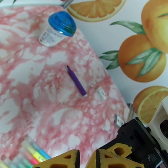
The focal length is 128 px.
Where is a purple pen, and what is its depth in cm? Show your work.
Position in the image: (76, 80)
Edge pixels: (67, 66), (85, 95)
Size in the image = √((85 - 67)² + (95 - 66)²) = 34 px
Real size ≈ 11.6 cm
Distance = focal length × real size / size in the image = 128 × 11.6 / 34 = 43.7 cm
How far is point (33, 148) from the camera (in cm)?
23.9
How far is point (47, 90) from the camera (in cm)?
33.7
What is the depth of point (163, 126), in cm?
9.1
